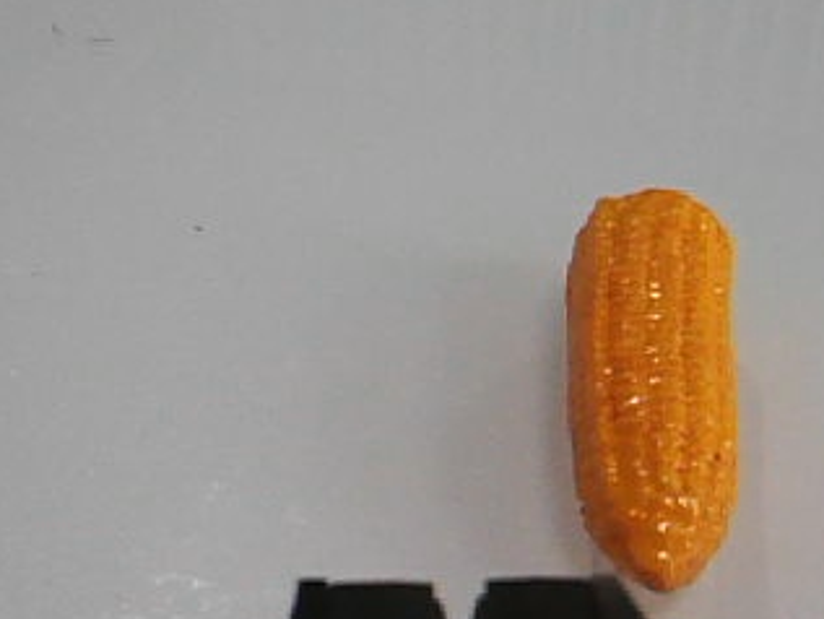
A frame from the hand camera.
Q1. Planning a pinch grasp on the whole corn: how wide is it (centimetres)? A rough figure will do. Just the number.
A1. 4

